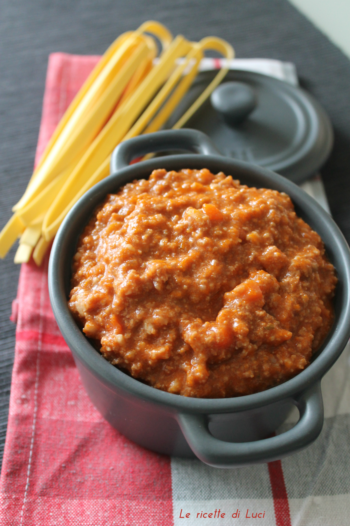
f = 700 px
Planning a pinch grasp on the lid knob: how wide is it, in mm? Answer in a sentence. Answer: The lid knob has a width of 24 millimetres.
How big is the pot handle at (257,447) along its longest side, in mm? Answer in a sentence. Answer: At its longest, the pot handle at (257,447) measures roughly 46 millimetres.
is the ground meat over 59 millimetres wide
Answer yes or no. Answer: Yes.
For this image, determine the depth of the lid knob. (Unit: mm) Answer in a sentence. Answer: Along the camera's viewing axis, the lid knob is 365 millimetres out.
